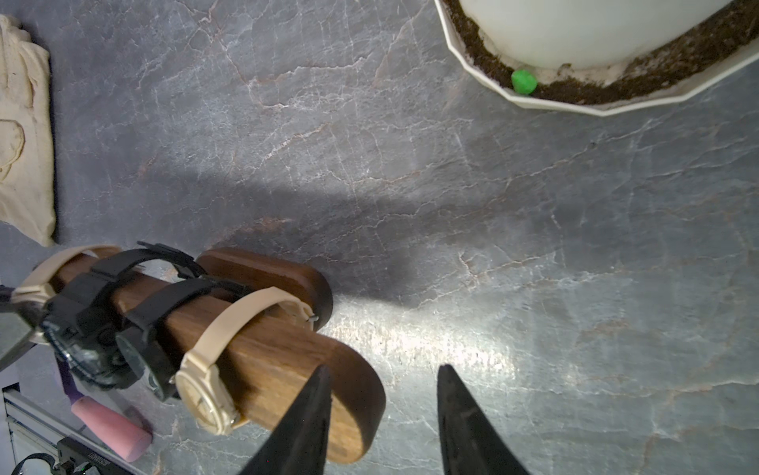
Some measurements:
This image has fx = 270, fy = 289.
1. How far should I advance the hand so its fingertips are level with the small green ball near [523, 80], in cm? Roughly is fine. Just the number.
9
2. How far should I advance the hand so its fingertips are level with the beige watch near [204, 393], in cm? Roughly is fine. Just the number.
1
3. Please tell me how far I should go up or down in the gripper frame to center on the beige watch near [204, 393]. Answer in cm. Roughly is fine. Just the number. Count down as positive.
2
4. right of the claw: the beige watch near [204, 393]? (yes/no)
no
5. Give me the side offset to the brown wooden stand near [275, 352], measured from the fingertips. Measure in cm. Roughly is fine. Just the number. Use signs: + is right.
-5
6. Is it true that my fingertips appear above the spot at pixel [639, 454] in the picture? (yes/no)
yes
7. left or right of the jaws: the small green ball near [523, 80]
right
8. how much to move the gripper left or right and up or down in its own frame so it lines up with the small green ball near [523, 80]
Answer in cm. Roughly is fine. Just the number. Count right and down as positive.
7, -9
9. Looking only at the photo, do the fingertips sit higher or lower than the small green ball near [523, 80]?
lower
